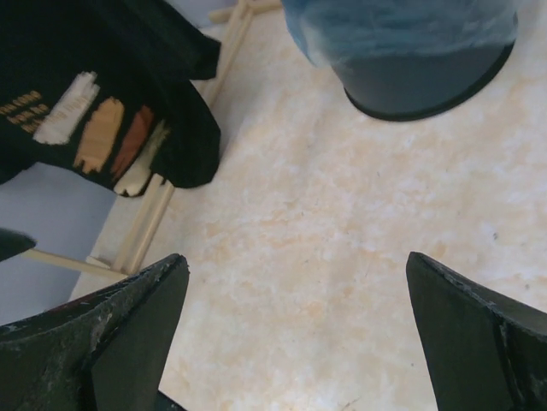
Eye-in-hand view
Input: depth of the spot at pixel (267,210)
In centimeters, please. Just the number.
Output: 55.0
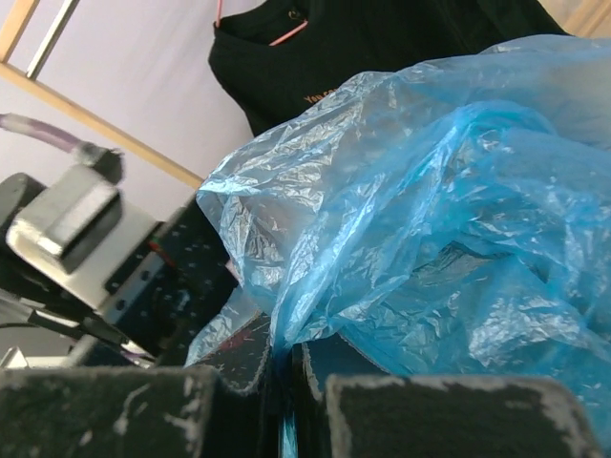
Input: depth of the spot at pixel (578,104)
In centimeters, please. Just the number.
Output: 17.8
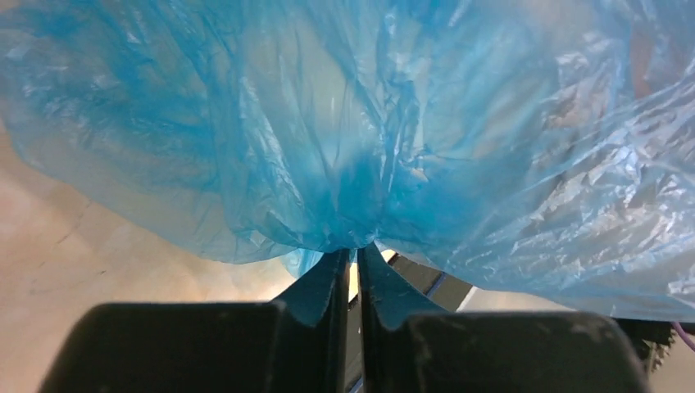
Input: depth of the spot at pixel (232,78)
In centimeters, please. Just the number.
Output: 15.0
